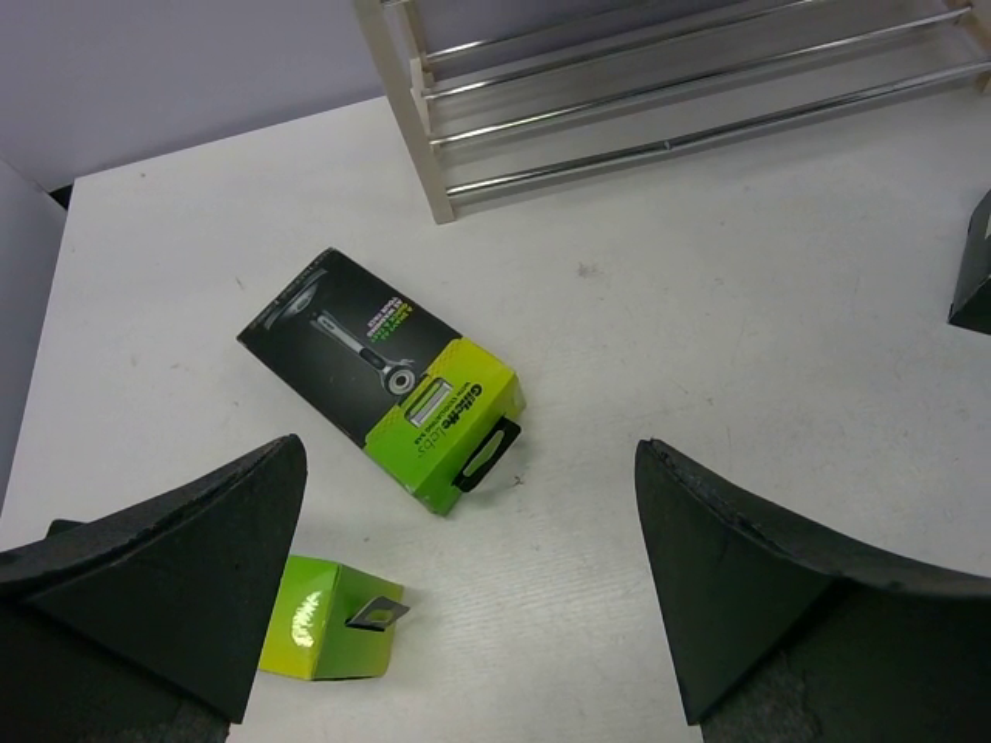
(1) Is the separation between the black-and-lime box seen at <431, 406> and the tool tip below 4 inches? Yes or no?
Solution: No.
